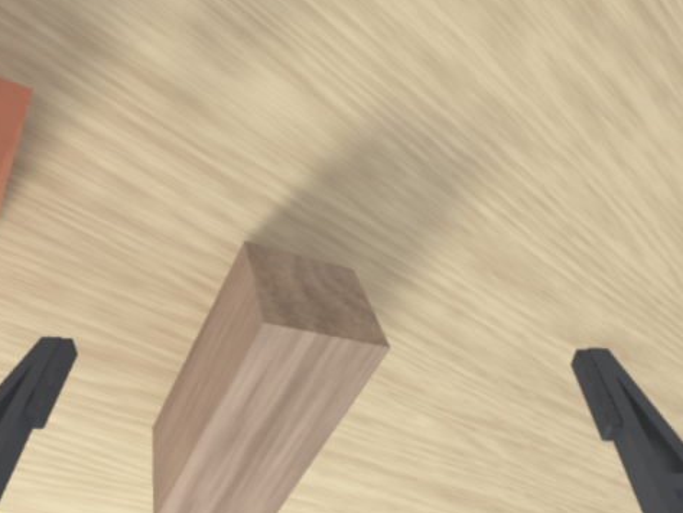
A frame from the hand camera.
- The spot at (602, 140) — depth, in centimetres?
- About 17.9 centimetres.
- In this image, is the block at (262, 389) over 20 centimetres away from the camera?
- No.
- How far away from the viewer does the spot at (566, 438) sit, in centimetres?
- About 27.9 centimetres.
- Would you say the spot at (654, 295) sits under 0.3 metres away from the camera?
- Yes.
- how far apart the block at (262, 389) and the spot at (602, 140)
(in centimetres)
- About 12.3 centimetres.
